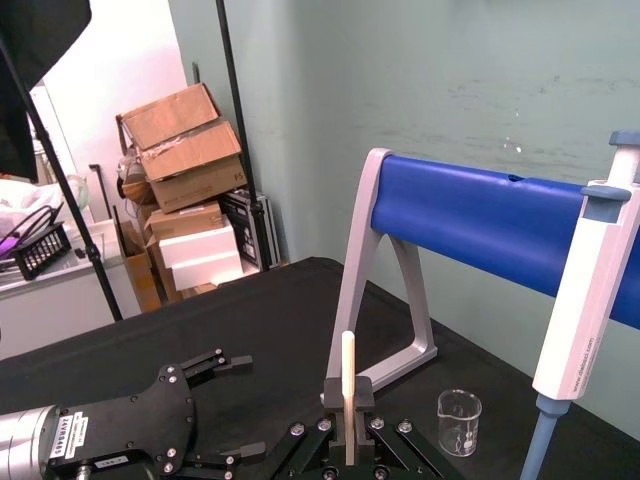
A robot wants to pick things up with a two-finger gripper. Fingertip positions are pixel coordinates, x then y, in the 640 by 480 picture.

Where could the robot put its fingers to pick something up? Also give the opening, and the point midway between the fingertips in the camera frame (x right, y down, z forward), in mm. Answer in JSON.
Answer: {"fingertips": [[426, 419], [490, 432]], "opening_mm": 60, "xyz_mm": [130, 175, 380]}

